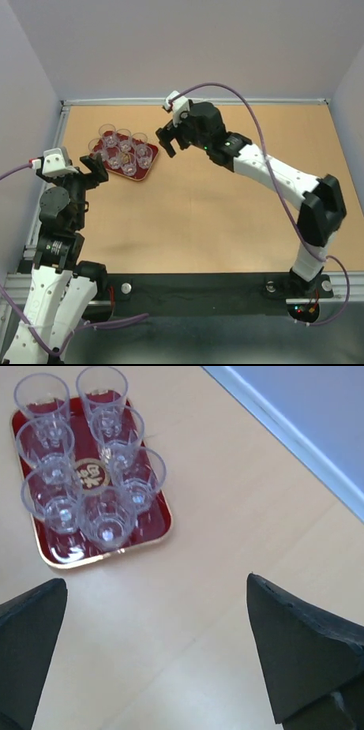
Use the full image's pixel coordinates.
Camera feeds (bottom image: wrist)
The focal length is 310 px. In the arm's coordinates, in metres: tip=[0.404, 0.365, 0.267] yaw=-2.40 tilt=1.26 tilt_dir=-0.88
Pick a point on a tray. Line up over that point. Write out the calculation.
Tray: pixel (62, 556)
Spot straight below the gripper: (131, 634)
Error right in the image ~ -0.085 m
Error up in the image ~ 0.090 m
Image right, in the arm's axes = (cos(yaw), sin(yaw)) = (cos(-2.40), sin(-2.40)) = (-0.737, -0.675)
Image up, in the arm's axes = (-sin(yaw), cos(yaw)) = (0.675, -0.737)
Move = error right * image right + error up * image up = -0.085 * (-0.737, -0.675) + 0.090 * (0.675, -0.737) = (0.123, -0.009) m
Goal = tip + move = (0.404, 0.365) + (0.123, -0.009) = (0.527, 0.356) m
Length of the move = sqrt(0.123**2 + (-0.009)**2) = 0.123 m
Lined up before moving (within 0.02 m)? 0.123 >= 0.02, so no
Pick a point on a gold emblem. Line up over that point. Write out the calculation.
Gold emblem: pixel (90, 475)
Spot straight below the gripper: (131, 634)
Error right in the image ~ -0.062 m
Error up in the image ~ 0.203 m
Image right, in the arm's axes = (cos(yaw), sin(yaw)) = (cos(-2.40), sin(-2.40)) = (-0.737, -0.675)
Image up, in the arm's axes = (-sin(yaw), cos(yaw)) = (0.675, -0.737)
Move = error right * image right + error up * image up = -0.062 * (-0.737, -0.675) + 0.203 * (0.675, -0.737) = (0.183, -0.108) m
Goal = tip + move = (0.404, 0.365) + (0.183, -0.108) = (0.587, 0.257) m
Length of the move = sqrt(0.183**2 + (-0.108)**2) = 0.212 m
Lined up before moving (within 0.02 m)? 0.212 >= 0.02, so no
